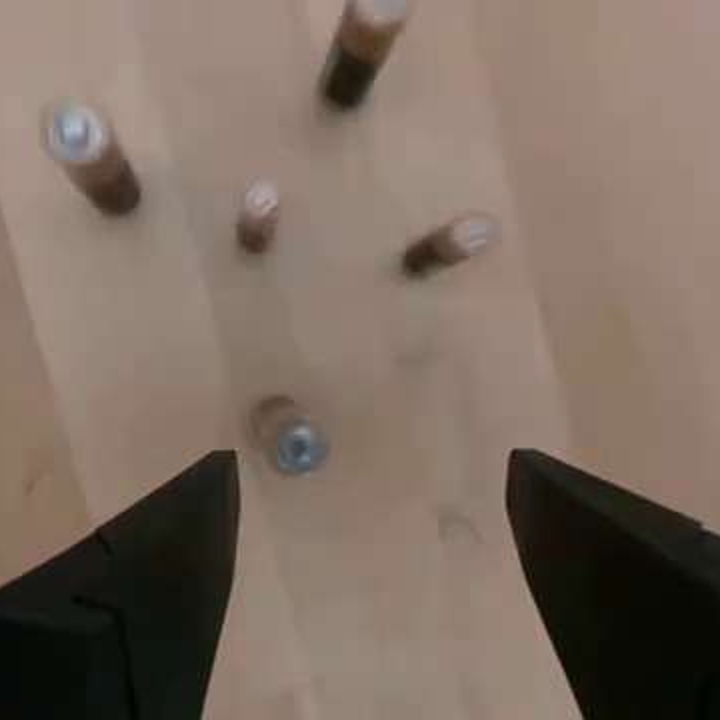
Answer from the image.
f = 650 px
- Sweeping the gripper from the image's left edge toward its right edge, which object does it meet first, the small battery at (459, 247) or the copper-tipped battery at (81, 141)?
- The copper-tipped battery
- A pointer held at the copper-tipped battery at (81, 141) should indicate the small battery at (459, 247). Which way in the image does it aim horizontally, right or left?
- Right
